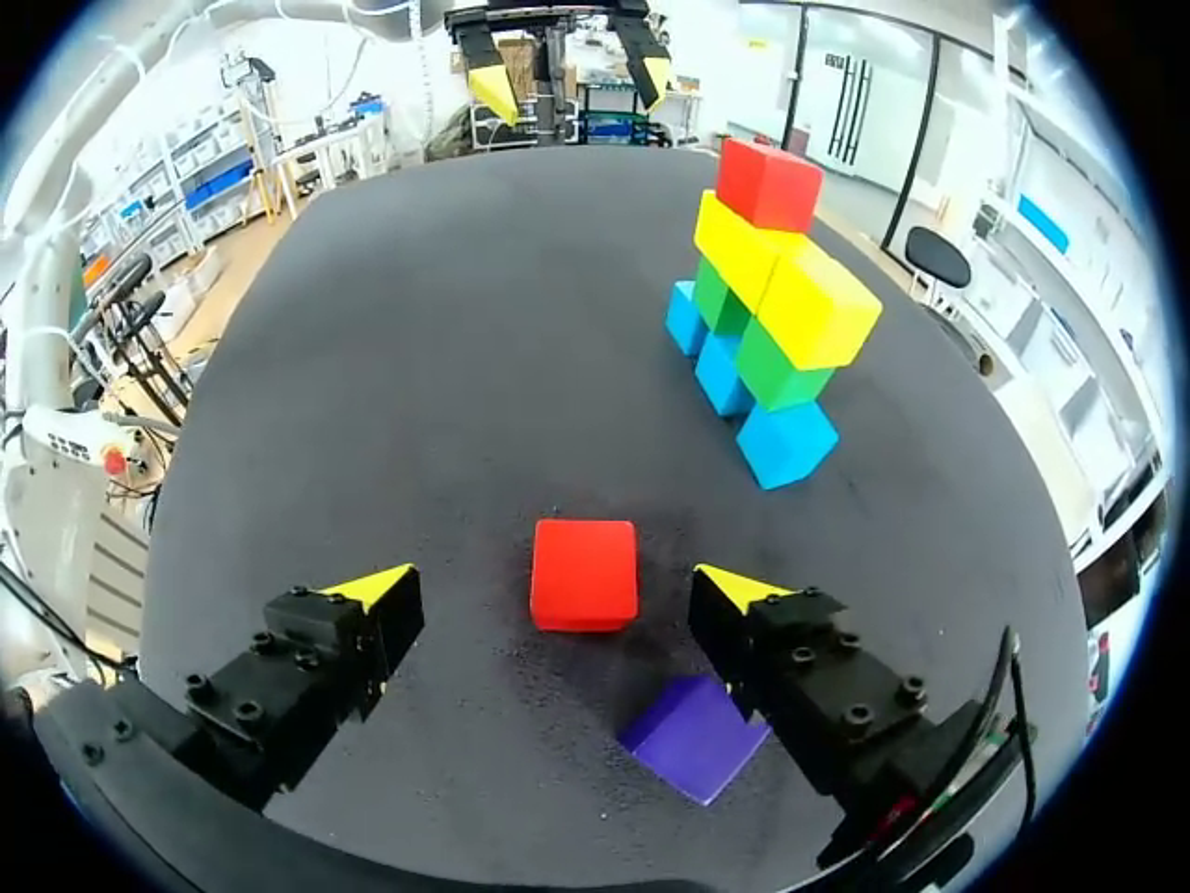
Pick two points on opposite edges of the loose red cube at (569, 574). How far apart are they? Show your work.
Physical size ≈ 3.0 cm
Edge pixels: (530, 574), (638, 574)
Size in pixels = 638 − 530 = 108 px
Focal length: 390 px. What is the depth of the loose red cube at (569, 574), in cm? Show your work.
Distance from the camera = focal length × physical size ÷ size in pixels = 390 × 3.0 ÷ 108 = 10.8 cm
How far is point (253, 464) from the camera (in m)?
0.155
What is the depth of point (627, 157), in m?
0.465
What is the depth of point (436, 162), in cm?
45.8
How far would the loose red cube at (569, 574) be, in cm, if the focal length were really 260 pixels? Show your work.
Distance from the camera = focal length × physical size ÷ size in pixels = 260 × 3.0 ÷ 108 = 7.2 cm
